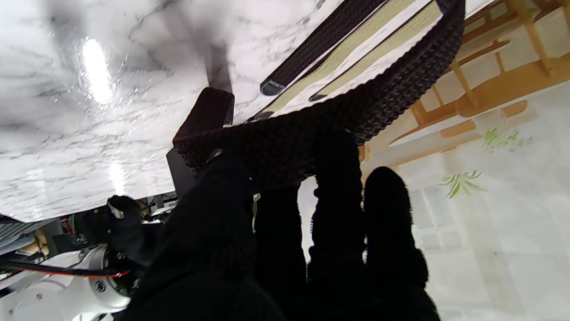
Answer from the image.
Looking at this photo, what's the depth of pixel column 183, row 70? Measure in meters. Pixel column 183, row 70 sits about 0.297 m away.
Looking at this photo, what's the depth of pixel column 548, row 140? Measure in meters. Pixel column 548, row 140 sits about 0.454 m away.
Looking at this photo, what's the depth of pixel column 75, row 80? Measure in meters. Pixel column 75, row 80 sits about 0.253 m away.
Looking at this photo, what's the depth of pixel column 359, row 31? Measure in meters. Pixel column 359, row 31 sits about 0.336 m away.
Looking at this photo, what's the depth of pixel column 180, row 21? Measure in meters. Pixel column 180, row 21 sits about 0.229 m away.
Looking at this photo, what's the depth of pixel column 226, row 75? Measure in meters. Pixel column 226, row 75 sits about 0.336 m away.
